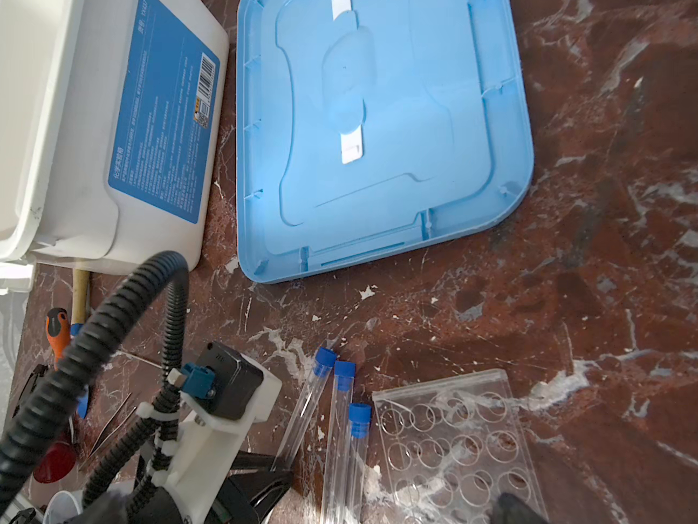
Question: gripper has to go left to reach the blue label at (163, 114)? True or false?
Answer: true

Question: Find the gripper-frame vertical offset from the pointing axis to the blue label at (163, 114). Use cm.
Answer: up: 8

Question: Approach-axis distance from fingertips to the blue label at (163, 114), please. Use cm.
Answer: 33

